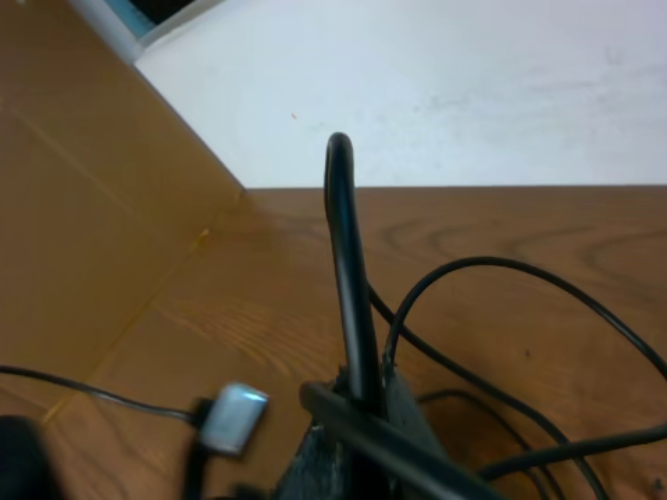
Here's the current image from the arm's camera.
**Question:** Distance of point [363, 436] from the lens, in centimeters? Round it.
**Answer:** 7 cm

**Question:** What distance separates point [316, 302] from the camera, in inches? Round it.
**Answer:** 26 in

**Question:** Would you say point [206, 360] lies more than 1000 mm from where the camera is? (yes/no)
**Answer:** no

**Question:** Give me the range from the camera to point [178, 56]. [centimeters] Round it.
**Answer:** 81 cm

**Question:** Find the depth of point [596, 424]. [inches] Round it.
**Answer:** 14 in

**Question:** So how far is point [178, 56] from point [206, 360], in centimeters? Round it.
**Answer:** 53 cm

